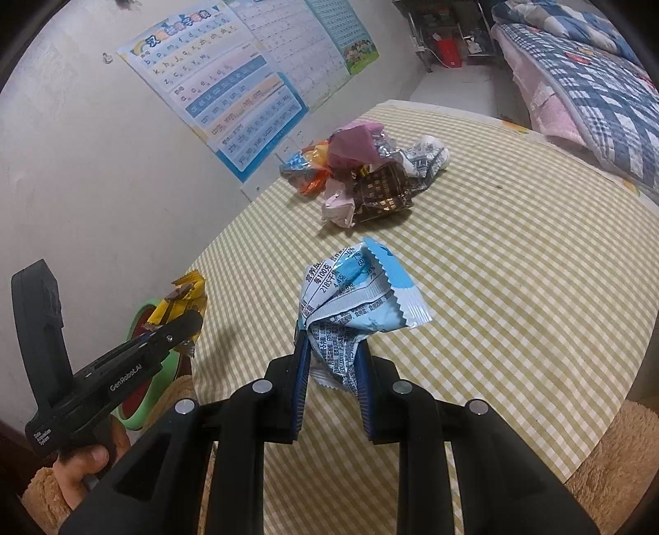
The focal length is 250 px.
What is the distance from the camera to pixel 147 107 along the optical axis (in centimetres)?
38.2

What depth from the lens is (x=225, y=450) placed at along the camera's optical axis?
0.157 ft

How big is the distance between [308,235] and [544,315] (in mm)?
256

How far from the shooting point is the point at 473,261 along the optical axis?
182mm

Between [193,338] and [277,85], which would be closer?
[193,338]

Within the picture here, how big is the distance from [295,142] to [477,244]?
0.758m

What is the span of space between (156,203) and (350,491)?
0.647m

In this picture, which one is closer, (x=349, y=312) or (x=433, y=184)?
(x=349, y=312)

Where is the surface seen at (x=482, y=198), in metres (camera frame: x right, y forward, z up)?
(0.149, 0.205, 0.078)

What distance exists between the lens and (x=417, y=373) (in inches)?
6.45

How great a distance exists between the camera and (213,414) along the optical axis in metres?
0.067

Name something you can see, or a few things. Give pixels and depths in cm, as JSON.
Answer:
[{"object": "blue packet", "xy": [358, 301], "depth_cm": 10.3}]

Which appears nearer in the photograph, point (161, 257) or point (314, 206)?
point (314, 206)

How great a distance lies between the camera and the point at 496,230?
18.4cm

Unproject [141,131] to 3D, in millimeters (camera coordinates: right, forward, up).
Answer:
(-443, 396, 346)

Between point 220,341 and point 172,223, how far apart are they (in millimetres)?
417

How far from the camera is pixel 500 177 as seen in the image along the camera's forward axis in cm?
20.4

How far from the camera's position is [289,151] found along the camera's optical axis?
2.473ft
